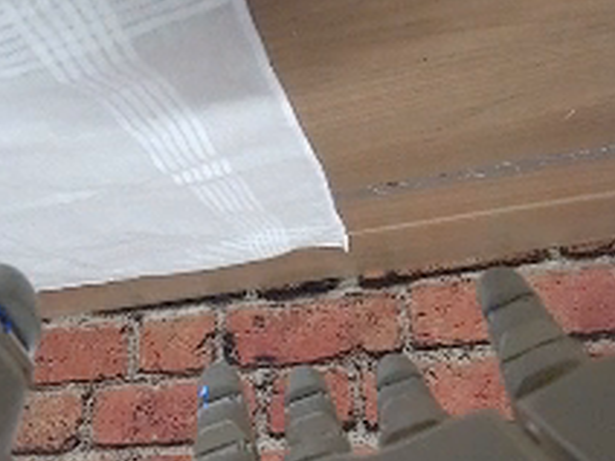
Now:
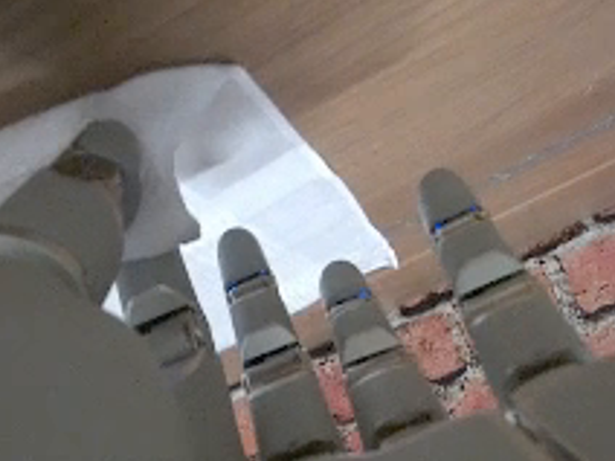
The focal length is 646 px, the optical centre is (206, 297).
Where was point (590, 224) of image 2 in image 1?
[555, 255]
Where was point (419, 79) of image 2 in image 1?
[408, 44]
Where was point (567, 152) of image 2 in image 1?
[542, 171]
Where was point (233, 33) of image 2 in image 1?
out of view
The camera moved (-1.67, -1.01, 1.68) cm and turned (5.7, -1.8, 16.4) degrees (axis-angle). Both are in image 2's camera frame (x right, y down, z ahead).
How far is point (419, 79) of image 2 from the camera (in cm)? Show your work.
In image 1: (408, 44)
Lens distortion: small, but non-square pixels can throw off triangulation
Depth ≈ 22.4 cm
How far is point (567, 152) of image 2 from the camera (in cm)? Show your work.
In image 1: (542, 171)
Lens distortion: small, but non-square pixels can throw off triangulation
Depth ≈ 37.5 cm
